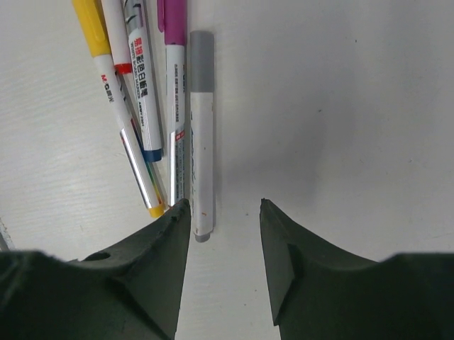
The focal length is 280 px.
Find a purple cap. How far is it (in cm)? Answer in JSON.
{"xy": [171, 10], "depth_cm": 13.7}
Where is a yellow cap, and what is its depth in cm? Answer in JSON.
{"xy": [89, 12], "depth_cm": 14.2}
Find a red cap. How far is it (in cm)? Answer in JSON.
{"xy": [123, 69], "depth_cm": 15.1}
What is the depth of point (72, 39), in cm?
15.7
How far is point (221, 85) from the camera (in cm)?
15.3
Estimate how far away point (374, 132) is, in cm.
15.0
